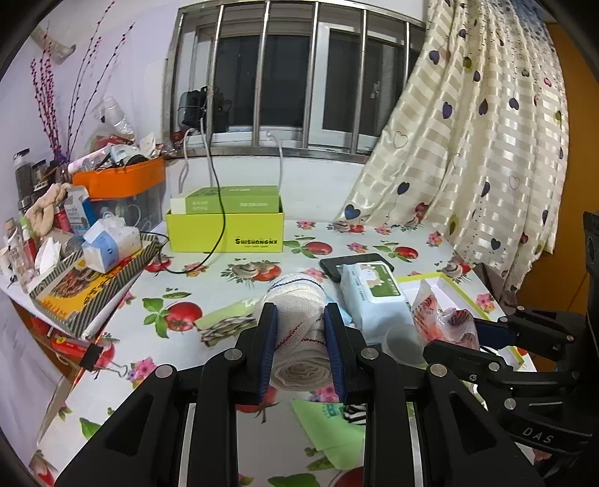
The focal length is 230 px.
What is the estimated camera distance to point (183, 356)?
26.5 cm

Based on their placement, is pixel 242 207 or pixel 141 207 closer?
pixel 242 207

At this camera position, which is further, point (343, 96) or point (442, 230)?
point (442, 230)

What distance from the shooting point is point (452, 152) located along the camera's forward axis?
0.527 metres

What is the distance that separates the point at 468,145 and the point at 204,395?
849 mm

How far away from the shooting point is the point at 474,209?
1.871 ft

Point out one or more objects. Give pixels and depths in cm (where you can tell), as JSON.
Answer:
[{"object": "yellow-green box", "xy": [225, 229], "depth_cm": 48.5}, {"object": "cluttered striped box", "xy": [86, 277]}, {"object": "orange bin", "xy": [120, 180], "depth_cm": 41.6}, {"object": "rolled white cloth", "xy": [300, 337], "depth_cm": 11.2}, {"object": "curtain", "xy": [487, 150]}]

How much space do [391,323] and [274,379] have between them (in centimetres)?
22.8

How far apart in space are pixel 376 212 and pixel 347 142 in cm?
23.8

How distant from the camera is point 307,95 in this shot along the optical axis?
52.5cm

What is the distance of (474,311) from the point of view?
0.339m

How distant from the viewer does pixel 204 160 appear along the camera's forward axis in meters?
0.597

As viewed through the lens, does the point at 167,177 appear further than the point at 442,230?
No

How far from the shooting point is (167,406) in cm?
4.9

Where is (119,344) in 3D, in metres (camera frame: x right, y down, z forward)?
(-0.271, 0.142, 0.252)

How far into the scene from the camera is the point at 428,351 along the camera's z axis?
0.381ft

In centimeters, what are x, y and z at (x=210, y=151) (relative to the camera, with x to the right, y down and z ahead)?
(-25.3, -29.1, 59.2)

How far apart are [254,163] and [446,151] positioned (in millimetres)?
569
